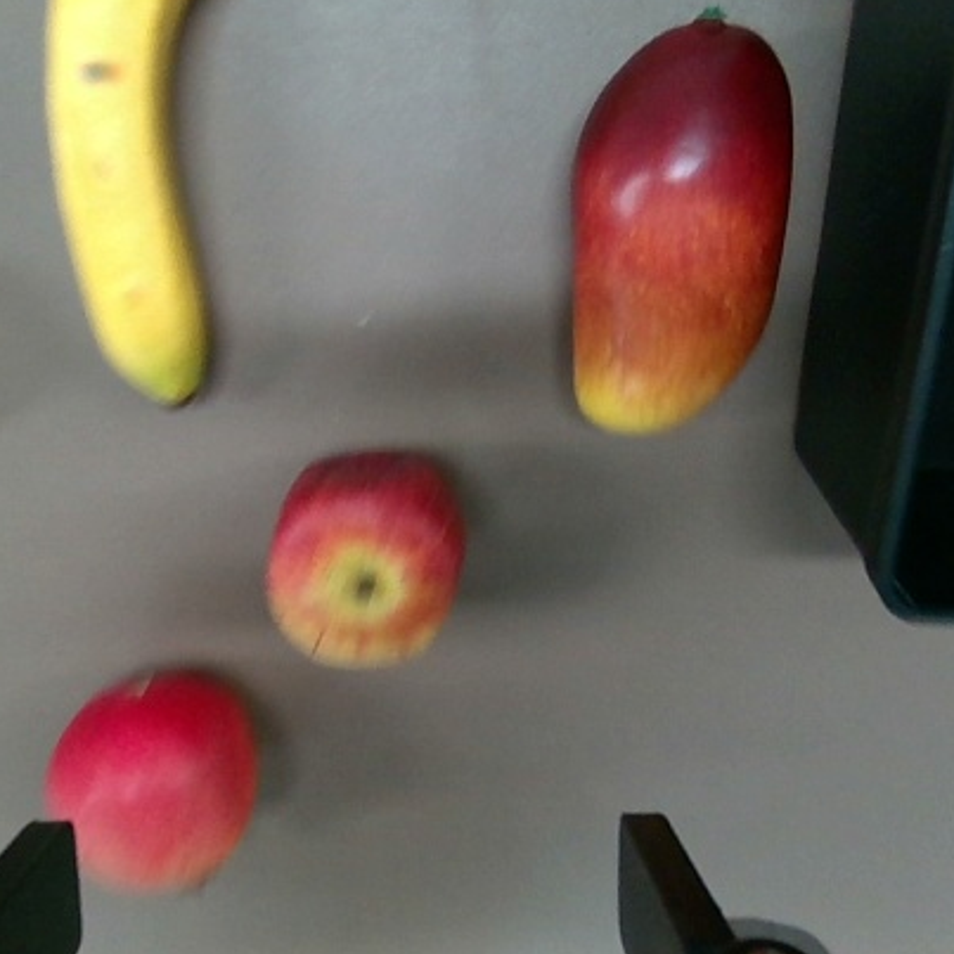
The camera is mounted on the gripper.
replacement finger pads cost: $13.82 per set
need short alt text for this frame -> Assorted fruit on a grey surface seen from above a gripper.
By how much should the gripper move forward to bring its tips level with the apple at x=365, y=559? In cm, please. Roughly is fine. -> 13
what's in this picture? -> A wrist-camera view of a banana, a mango and two reddish round fruits on a grey surface, with a black container at the right edge and dark gripper fingers at the bottom.
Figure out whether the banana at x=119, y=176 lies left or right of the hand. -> left
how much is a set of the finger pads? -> A set of finger pads costs $13.82.
